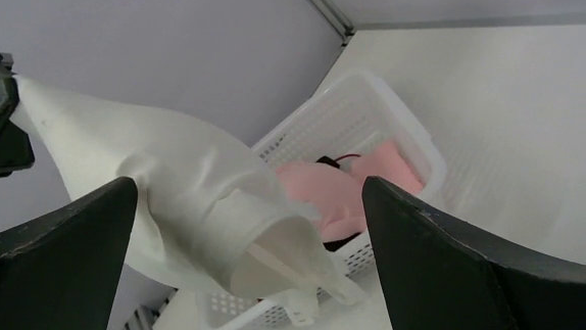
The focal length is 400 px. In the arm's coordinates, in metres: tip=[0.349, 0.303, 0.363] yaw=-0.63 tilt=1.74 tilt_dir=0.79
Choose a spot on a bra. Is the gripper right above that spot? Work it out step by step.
Bra: pixel (189, 188)
Spot straight below the gripper: (249, 183)
Offset right in the image ≈ -0.016 m
Offset up in the image ≈ -0.003 m
Image right, in the arm's axes = (cos(yaw), sin(yaw)) = (cos(-0.63), sin(-0.63)) = (0.808, -0.589)
Image up, in the arm's axes = (-sin(yaw), cos(yaw)) = (0.589, 0.808)
Move = offset right × image right + offset up × image up = -0.016 × (0.808, -0.589) + (-0.003) × (0.589, 0.808) = (-0.015, 0.007) m
New position = tip + move = (0.349, 0.303) + (-0.015, 0.007) = (0.334, 0.310) m
Length of the move = √((-0.015)² + 0.007²) = 0.017 m
Lined up (within 0.02 m)? 0.017 < 0.02, so yes
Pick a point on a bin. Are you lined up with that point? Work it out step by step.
Bin: pixel (392, 121)
Spot straight below the gripper: (249, 183)
Offset right in the image ≈ 0.006 m
Offset up in the image ≈ 0.294 m
Image right, in the arm's axes = (cos(yaw), sin(yaw)) = (cos(-0.63), sin(-0.63)) = (0.808, -0.589)
Image up, in the arm's axes = (-sin(yaw), cos(yaw)) = (0.589, 0.808)
Move = offset right × image right + offset up × image up = 0.006 × (0.808, -0.589) + 0.294 × (0.589, 0.808) = (0.178, 0.234) m
New position = tip + move = (0.349, 0.303) + (0.178, 0.234) = (0.527, 0.537) m
Length of the move = √(0.178² + 0.234²) = 0.294 m
Lined up (within 0.02 m)? 0.294 ≥ 0.02, so no
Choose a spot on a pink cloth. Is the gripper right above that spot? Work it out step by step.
Pink cloth: pixel (336, 188)
Spot straight below the gripper: (249, 183)
Offset right in the image ≈ -0.095 m, after correcting for the viewing angle (in raw pixels, the point is right of the landing spot)
Offset up in the image ≈ 0.255 m
Image right, in the arm's axes = (cos(yaw), sin(yaw)) = (cos(-0.63), sin(-0.63)) = (0.808, -0.589)
Image up, in the arm's axes = (-sin(yaw), cos(yaw)) = (0.589, 0.808)
Move = offset right × image right + offset up × image up = -0.095 × (0.808, -0.589) + 0.255 × (0.589, 0.808) = (0.073, 0.262) m
New position = tip + move = (0.349, 0.303) + (0.073, 0.262) = (0.422, 0.565) m
Length of the move = √(0.073² + 0.262²) = 0.272 m
Lined up (within 0.02 m)? 0.272 ≥ 0.02, so no
